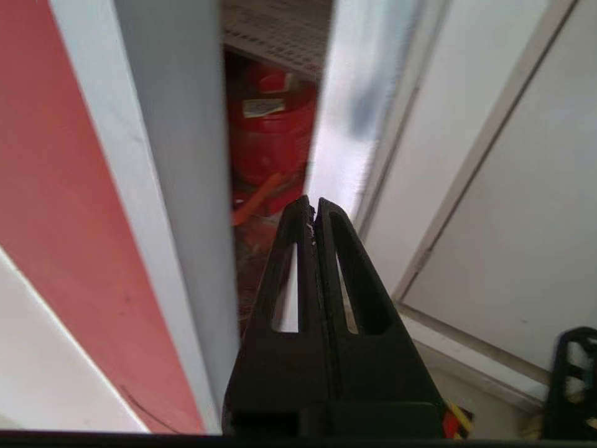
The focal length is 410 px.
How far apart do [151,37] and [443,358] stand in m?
1.510

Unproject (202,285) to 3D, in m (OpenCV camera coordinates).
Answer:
(-0.048, 0.030, 0.199)

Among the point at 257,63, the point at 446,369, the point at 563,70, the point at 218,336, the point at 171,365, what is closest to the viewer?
the point at 218,336

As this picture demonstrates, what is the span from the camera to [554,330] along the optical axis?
115.6 centimetres

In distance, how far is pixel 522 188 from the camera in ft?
2.877

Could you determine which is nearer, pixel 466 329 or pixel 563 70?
pixel 563 70

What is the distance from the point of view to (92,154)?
0.465 feet

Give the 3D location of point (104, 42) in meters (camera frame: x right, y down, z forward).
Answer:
(-0.050, -0.047, 0.102)

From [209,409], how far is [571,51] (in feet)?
2.443

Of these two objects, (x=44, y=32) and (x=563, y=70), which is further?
(x=563, y=70)

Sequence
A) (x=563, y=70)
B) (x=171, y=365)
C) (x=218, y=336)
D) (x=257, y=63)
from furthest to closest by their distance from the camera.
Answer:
1. (x=563, y=70)
2. (x=257, y=63)
3. (x=171, y=365)
4. (x=218, y=336)

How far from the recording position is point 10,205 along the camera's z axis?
219 millimetres

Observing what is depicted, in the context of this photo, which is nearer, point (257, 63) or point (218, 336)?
point (218, 336)

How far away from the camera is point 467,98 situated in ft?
2.547

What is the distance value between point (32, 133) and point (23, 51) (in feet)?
0.135

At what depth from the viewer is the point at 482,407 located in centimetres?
140.2

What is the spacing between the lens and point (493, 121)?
0.789 meters

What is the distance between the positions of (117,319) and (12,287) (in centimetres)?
11.3

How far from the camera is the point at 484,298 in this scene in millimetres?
1173

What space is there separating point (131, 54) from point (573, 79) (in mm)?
798

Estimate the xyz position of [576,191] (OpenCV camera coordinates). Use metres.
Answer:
(0.554, -0.064, 0.840)

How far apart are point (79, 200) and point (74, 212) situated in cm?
1.5

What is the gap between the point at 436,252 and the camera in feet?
3.613
